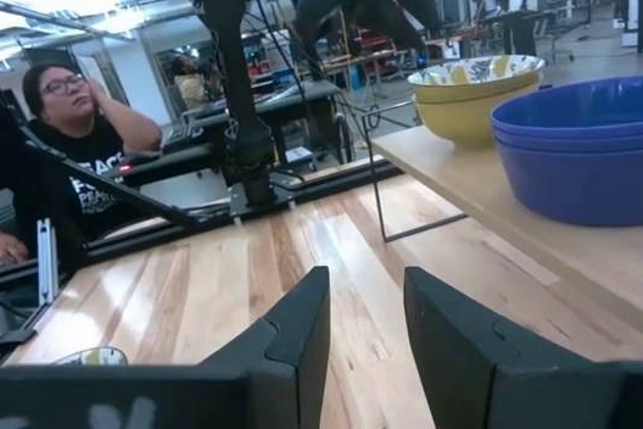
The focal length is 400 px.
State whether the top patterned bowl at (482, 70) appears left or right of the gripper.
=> Right
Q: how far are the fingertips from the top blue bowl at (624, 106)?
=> 252 mm
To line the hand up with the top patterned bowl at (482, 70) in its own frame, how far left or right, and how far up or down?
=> Right by 142 mm, up by 51 mm
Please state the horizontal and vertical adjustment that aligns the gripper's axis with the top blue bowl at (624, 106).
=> Right by 184 mm, up by 31 mm
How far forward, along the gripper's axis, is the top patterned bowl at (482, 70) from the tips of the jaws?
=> 321 mm
